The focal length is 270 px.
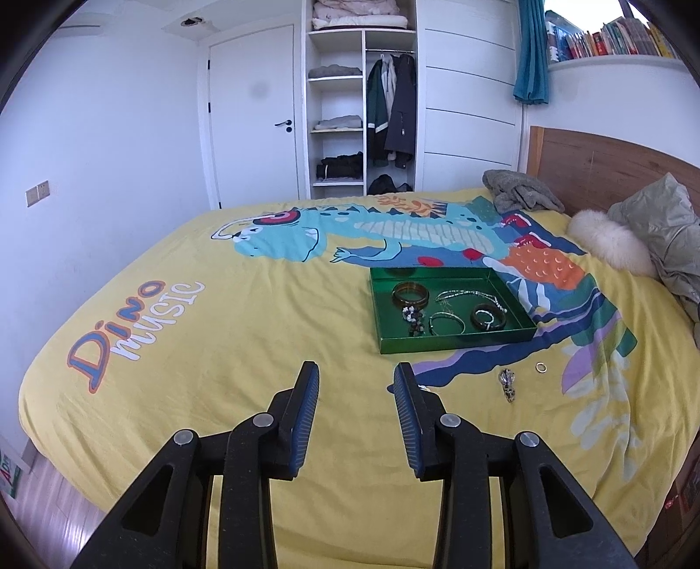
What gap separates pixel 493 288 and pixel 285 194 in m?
2.11

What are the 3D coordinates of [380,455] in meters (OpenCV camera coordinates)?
(0.030, 0.192, 0.290)

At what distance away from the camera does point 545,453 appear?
5.4 centimetres

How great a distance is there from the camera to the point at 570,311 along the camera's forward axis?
0.47 m

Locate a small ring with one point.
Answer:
(541,367)

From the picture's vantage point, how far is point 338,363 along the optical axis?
41.2 centimetres

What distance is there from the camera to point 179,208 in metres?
1.85

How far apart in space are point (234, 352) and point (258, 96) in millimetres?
2306

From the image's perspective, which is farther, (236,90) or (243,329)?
(236,90)

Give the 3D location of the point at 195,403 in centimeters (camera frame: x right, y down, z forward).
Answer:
(-23.1, 15.1, 31.8)

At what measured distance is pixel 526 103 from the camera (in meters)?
1.11

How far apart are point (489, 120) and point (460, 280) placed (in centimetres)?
144.6

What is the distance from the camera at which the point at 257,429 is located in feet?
0.23

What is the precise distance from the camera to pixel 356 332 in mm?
467

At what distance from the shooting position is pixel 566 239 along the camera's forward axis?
24.48 inches

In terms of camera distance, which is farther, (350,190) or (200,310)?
(350,190)

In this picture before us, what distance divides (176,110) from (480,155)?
2412 millimetres

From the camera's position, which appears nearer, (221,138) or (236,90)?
(236,90)
